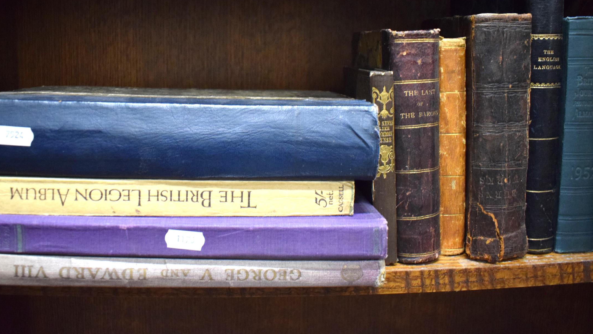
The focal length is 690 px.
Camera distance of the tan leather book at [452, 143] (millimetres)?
464 millimetres.

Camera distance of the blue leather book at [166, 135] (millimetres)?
413 millimetres.

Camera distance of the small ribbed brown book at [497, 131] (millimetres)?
450 millimetres.

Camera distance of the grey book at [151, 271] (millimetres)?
420 millimetres.

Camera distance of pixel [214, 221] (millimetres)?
420 millimetres.

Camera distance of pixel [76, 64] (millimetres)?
584 millimetres.

